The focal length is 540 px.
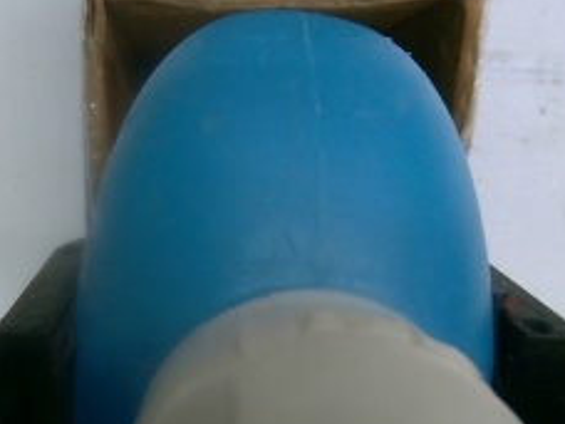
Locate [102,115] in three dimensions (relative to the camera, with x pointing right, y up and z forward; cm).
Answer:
(-4.5, 2.4, 13.0)

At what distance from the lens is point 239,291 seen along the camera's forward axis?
0.213 feet

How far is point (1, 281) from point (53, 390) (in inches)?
10.46

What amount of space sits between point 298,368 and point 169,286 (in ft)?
0.07

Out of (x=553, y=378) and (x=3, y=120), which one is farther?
(x=3, y=120)

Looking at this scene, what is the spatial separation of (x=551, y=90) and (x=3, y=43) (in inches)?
12.17

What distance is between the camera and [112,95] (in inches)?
5.79

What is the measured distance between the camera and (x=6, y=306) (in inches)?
11.77

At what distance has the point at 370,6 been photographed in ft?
0.49

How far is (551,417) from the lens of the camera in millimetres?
81

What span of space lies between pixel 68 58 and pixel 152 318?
0.879 feet

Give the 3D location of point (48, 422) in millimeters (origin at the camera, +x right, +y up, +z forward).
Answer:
(-33, -29, 70)

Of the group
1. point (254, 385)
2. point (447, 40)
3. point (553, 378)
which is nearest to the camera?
point (254, 385)

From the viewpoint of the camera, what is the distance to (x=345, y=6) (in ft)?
0.45

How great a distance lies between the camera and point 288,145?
0.240 feet

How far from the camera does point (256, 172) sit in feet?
0.23

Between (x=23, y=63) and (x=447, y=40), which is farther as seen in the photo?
(x=23, y=63)

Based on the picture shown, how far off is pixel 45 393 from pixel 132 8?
4.08 inches

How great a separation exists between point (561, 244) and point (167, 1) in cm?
29.0

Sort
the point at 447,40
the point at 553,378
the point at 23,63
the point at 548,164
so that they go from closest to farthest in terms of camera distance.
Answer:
1. the point at 553,378
2. the point at 447,40
3. the point at 23,63
4. the point at 548,164

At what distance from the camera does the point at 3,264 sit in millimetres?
297

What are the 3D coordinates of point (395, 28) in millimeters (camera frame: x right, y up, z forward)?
(33, 56, 173)

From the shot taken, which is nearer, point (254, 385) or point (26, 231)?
point (254, 385)
